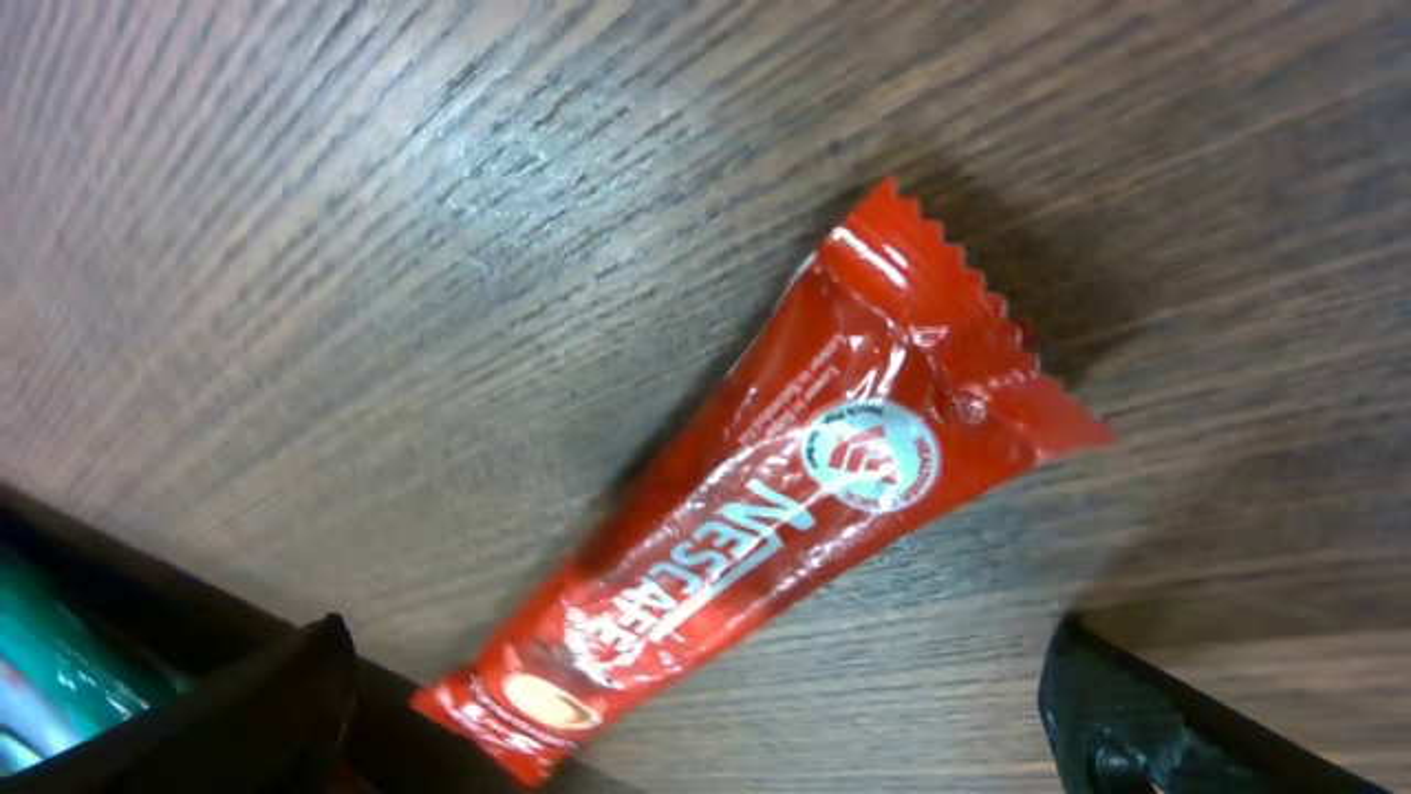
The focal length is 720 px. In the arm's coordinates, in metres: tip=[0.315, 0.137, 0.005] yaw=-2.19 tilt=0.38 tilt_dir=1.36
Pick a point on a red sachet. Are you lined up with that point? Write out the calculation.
Red sachet: pixel (885, 409)
Where the gripper would land: (714, 619)
Error right in the picture ~ 0.017 m
Error up in the picture ~ 0.039 m
Picture right, in the arm's axes = (cos(yaw), sin(yaw)) = (cos(-2.19), sin(-2.19)) = (-0.580, -0.814)
Picture up, in the arm's axes = (-sin(yaw), cos(yaw)) = (0.814, -0.580)
Move = error right * picture right + error up * picture up = 0.017 * (-0.580, -0.814) + 0.039 * (0.814, -0.580) = (0.022, -0.036) m
Goal = tip + move = (0.315, 0.137) + (0.022, -0.036) = (0.337, 0.101) m
Length of the move = sqrt(0.022**2 + (-0.036)**2) = 0.042 m
Lined up (within 0.02 m)? 0.042 >= 0.02, so no
